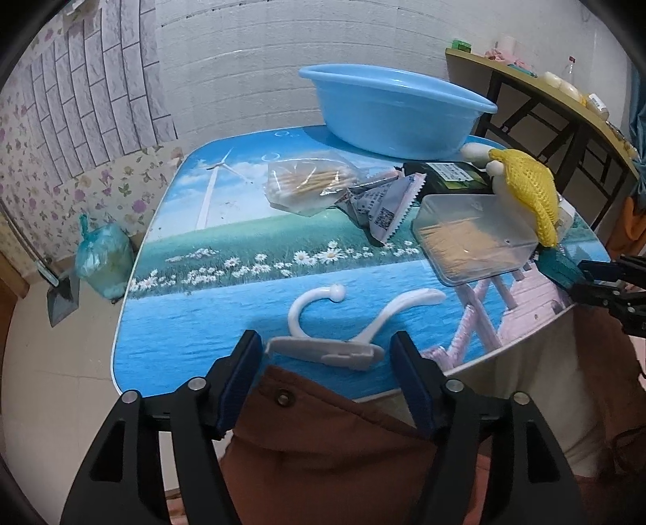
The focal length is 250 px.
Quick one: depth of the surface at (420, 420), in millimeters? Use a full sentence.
The distance from the camera to the surface at (420, 420) is 68 millimeters.
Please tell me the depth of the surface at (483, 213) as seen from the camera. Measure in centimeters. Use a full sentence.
The distance from the camera to the surface at (483, 213) is 15.1 centimeters.
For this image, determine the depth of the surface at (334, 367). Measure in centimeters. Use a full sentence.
The surface at (334, 367) lies at roughly 11.8 centimeters from the camera.
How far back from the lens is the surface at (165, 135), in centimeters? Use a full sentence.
Relative to the camera, the surface at (165, 135) sits at a depth of 58.9 centimeters.
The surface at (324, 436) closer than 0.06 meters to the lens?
no
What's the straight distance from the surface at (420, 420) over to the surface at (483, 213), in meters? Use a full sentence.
The estimated distance from the surface at (483, 213) to the surface at (420, 420) is 0.150 meters.
